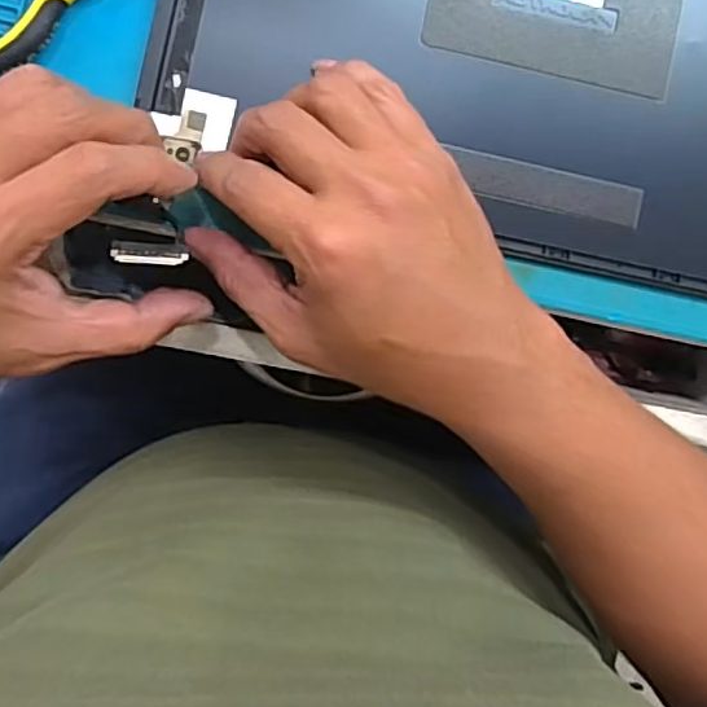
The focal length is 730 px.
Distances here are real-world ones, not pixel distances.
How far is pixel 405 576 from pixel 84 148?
0.212 metres

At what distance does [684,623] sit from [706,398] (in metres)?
0.165

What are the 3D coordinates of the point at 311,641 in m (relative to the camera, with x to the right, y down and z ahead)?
(-0.016, 0.100, 0.292)

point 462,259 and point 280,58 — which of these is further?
point 280,58

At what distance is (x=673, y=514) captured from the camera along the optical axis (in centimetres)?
32.2

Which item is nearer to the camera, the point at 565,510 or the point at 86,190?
the point at 86,190

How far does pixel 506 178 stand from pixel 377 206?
10.7 cm

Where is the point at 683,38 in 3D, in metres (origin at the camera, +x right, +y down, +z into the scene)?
(0.161, -0.155, 0.333)

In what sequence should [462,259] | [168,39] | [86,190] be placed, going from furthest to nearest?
[168,39] → [462,259] → [86,190]

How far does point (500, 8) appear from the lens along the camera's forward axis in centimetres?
31.8

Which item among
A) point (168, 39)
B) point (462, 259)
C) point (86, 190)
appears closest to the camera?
point (86, 190)

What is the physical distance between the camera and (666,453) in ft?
1.058

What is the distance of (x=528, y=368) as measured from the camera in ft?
0.950

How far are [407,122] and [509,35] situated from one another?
9.0 cm

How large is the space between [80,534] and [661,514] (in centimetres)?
24.4

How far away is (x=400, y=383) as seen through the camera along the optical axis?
0.943 ft

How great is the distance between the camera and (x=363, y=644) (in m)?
0.293

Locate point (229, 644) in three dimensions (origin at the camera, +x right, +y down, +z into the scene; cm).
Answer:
(-4.4, 9.8, 28.5)

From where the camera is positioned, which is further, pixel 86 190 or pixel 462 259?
pixel 462 259

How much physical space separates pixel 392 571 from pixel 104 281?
0.192m

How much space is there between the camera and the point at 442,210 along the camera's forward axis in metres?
0.269

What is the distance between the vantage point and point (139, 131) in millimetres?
269

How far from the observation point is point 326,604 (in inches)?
12.17
